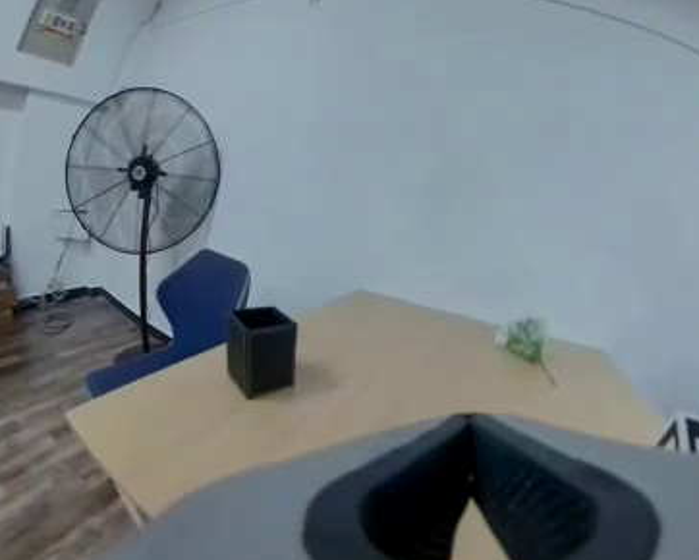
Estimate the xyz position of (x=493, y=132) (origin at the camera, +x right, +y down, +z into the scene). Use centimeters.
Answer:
(48.1, -54.2, 87.9)

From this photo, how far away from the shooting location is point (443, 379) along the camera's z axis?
1.903 feet

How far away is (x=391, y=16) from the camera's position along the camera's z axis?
1002 mm

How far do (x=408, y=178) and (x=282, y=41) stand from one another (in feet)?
3.278

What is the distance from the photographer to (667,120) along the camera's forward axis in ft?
1.802

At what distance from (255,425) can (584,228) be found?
3.512ft

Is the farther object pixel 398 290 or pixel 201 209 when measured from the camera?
pixel 201 209

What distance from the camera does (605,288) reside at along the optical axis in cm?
75.6

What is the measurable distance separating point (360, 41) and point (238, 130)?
28.09 inches

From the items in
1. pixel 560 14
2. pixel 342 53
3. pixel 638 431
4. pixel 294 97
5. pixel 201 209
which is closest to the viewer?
pixel 638 431

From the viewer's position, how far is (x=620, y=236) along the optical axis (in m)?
0.707

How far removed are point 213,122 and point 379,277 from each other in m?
1.231

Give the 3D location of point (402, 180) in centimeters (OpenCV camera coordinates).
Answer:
(18.5, -37.7, 105.8)

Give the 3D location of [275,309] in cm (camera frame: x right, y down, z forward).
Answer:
(-12.8, 5.1, 52.5)

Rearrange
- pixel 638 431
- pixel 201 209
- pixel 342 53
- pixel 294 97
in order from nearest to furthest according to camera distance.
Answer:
pixel 638 431 → pixel 342 53 → pixel 294 97 → pixel 201 209

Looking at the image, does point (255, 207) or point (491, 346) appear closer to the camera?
point (491, 346)

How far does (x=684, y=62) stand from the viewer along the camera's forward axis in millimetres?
452

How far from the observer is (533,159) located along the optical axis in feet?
2.705

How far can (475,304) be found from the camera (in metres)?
0.987

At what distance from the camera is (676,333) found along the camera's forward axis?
2.054ft

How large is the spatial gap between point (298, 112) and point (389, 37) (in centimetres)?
50.4

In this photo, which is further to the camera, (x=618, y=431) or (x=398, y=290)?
(x=398, y=290)

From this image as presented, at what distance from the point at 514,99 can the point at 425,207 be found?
0.531 m
